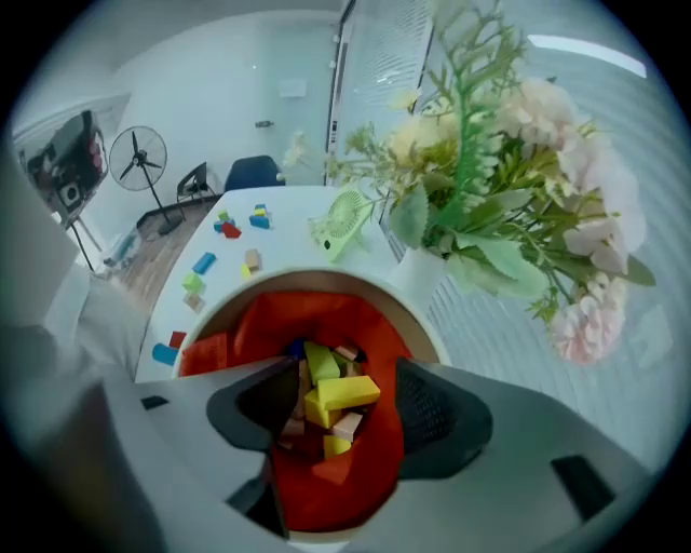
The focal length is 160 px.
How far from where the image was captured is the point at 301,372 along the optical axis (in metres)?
0.161

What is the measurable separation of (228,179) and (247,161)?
0.620 ft

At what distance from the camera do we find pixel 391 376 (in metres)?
0.143

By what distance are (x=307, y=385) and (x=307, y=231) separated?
383mm

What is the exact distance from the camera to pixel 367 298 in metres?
0.149

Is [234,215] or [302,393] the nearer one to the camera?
[302,393]

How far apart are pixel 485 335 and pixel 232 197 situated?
88.4 centimetres

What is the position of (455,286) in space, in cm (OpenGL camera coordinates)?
(21.3, -1.8, -28.8)

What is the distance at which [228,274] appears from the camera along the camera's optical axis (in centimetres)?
32.5

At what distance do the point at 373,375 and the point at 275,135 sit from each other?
2522 mm

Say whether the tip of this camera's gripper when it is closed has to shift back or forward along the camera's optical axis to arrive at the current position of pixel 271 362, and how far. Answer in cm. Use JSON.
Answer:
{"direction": "back", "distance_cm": 3.3}

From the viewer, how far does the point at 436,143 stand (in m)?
0.064

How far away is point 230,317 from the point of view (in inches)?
4.38

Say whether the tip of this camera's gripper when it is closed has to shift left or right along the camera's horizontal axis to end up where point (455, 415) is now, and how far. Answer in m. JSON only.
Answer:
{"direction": "right", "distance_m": 0.045}

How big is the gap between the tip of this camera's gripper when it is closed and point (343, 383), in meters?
0.073

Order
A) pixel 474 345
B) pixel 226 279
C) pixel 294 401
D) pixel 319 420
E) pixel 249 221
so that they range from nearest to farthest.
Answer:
pixel 294 401 → pixel 319 420 → pixel 474 345 → pixel 226 279 → pixel 249 221

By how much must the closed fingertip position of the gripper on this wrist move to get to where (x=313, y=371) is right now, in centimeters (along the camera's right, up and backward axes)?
(-2.8, -4.6, -5.2)

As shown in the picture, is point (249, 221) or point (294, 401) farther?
point (249, 221)

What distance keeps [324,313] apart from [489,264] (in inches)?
5.30

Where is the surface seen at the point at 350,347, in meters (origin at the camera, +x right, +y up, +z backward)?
(0.004, -0.089, -0.199)

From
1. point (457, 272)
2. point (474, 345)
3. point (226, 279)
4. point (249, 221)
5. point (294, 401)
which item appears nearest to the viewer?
point (294, 401)

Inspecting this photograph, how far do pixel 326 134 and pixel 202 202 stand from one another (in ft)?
7.003

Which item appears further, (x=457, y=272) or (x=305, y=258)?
(x=305, y=258)

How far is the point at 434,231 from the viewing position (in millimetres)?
111

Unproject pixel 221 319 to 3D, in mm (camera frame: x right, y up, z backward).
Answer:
(-95, -31, -104)

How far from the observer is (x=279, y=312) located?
0.137 meters

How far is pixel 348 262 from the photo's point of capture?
387 millimetres
